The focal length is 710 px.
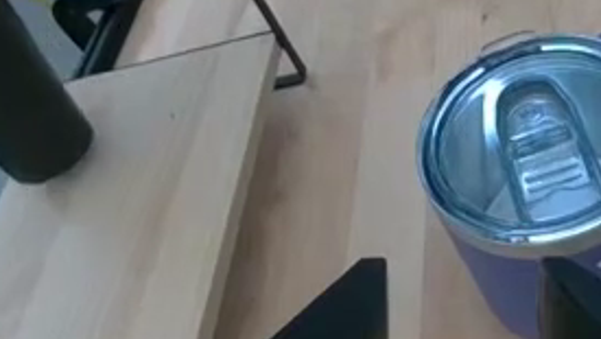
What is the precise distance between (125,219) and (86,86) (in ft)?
0.513

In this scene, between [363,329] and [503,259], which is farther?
[503,259]

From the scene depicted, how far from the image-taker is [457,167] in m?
0.276

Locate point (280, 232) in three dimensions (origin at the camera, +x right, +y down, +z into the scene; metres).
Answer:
(-0.010, 0.039, 0.440)

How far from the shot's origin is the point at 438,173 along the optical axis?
277 millimetres

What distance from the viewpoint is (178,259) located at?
400 mm

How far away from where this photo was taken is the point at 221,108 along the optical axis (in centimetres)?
46.4

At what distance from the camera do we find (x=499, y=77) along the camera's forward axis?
0.290m

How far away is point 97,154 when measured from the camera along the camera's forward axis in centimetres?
49.2

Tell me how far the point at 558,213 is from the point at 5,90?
313mm

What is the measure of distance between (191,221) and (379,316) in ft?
1.097

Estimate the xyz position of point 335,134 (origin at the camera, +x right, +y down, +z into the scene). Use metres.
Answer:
(0.025, -0.023, 0.470)

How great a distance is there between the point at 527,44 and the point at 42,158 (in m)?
0.302

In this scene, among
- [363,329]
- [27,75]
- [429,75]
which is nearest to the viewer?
[363,329]

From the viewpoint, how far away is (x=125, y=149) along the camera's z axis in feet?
1.582

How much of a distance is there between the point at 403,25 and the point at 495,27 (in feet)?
0.236

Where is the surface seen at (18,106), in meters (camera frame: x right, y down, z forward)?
(-0.157, -0.036, 0.427)

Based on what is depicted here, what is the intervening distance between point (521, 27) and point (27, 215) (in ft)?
1.127

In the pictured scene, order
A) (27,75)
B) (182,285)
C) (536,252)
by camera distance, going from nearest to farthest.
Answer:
(536,252) < (182,285) < (27,75)

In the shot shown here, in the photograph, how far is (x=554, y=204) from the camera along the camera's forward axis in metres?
0.248

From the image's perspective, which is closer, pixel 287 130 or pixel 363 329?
pixel 363 329

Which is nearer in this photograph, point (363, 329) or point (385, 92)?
point (363, 329)

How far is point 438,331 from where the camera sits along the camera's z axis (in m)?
0.351
